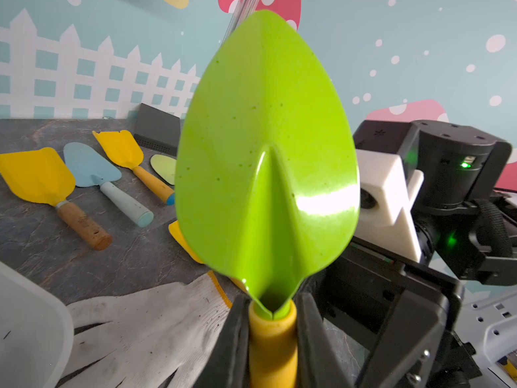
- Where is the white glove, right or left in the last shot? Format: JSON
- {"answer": "left"}
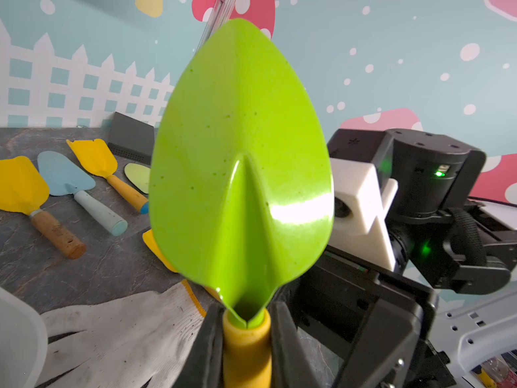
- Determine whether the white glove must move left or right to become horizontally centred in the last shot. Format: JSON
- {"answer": "right"}
